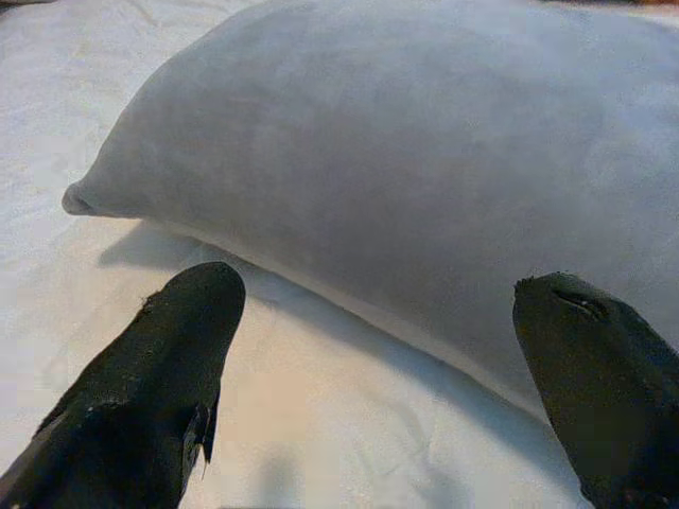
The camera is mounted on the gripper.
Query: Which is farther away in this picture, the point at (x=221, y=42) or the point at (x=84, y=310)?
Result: The point at (x=84, y=310)
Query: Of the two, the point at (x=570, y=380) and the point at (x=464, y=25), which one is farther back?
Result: The point at (x=464, y=25)
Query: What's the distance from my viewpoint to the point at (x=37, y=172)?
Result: 16.7 in
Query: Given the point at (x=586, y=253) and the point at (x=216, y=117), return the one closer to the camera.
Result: The point at (x=586, y=253)
